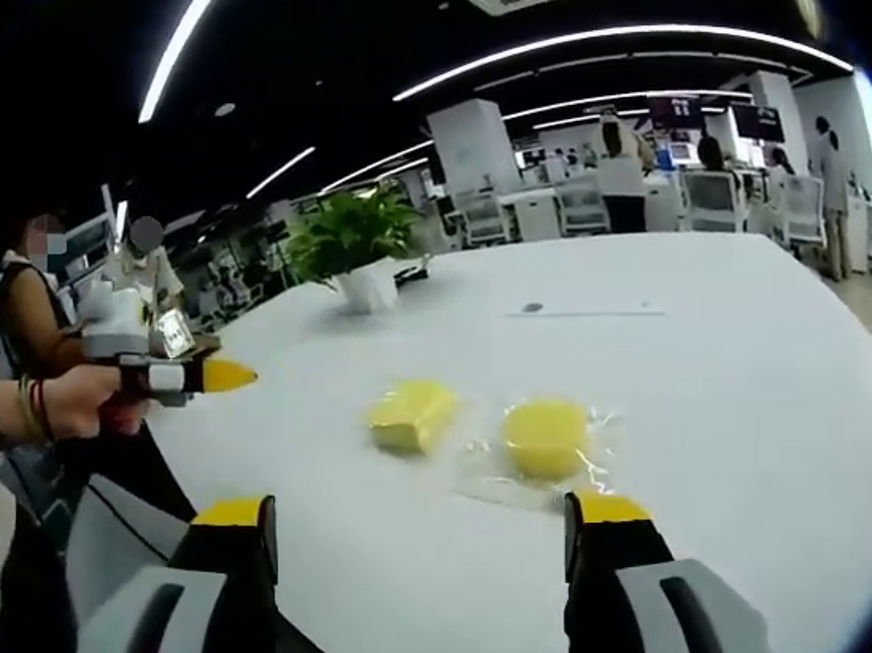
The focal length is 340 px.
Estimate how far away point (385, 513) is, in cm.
29.4
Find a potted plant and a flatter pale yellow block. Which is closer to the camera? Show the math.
Potted plant: pixel (345, 242), depth ≈ 73.8 cm
Flatter pale yellow block: pixel (408, 420), depth ≈ 35.4 cm
Depths: 35.4 < 73.8
Closer: flatter pale yellow block
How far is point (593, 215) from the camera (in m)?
2.628
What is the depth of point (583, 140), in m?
4.675
